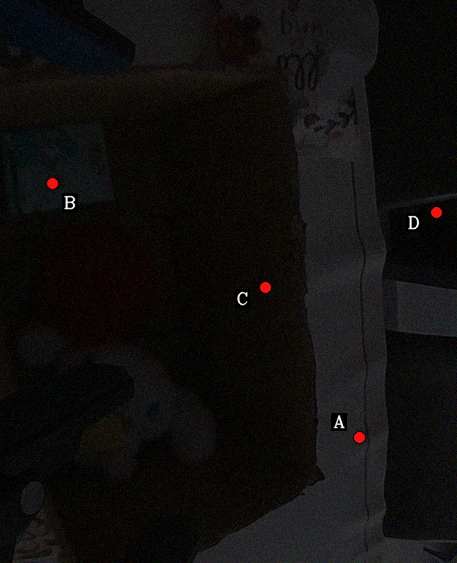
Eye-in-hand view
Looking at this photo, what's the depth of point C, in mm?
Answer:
258
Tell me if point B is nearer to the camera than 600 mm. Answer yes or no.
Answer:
Yes.
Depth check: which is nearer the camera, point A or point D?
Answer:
point A
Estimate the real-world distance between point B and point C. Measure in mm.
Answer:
139
